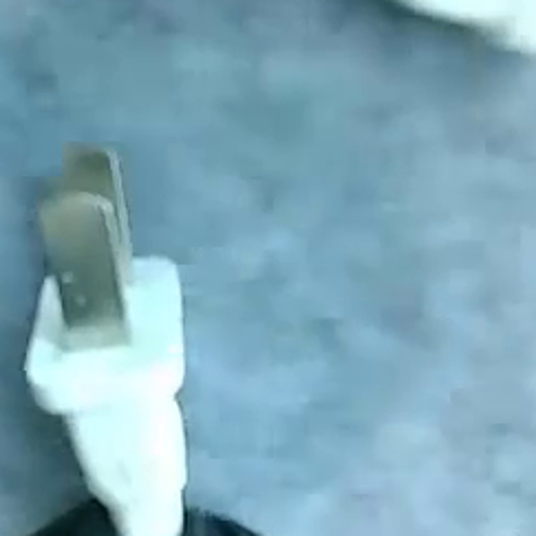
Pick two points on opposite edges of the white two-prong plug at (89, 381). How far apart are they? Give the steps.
True span ≈ 1.4 cm
Edges: (29, 381), (181, 381)
Span in pixels = 181 - 29 = 152 px
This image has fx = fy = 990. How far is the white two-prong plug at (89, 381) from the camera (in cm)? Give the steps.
Depth = focal length × true span / span in pixels = 990 × 1.4 / 152 = 9.1 cm
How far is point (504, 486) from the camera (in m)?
0.120
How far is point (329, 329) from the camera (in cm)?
11.1
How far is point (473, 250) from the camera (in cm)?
10.9
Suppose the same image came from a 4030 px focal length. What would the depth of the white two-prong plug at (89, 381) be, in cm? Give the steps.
Depth = focal length × true span / span in pixels = 4030 × 1.4 / 152 = 37.1 cm
